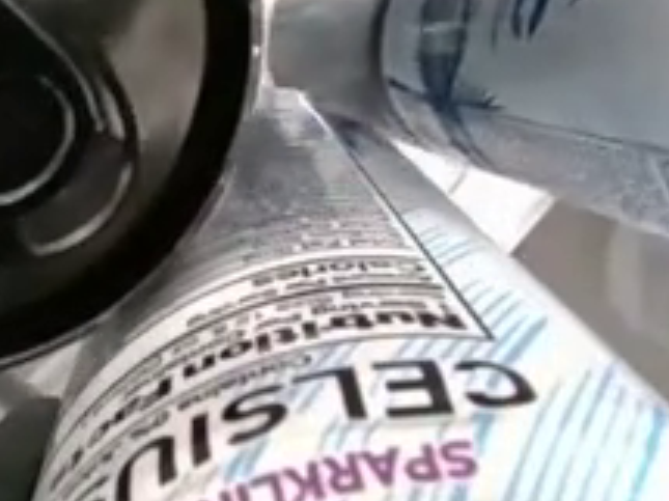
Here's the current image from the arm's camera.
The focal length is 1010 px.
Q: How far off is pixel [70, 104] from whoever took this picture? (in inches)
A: 3.6
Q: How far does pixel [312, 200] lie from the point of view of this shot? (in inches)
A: 4.2
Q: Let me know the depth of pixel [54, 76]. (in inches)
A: 3.5
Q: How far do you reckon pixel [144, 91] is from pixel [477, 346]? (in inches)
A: 1.6
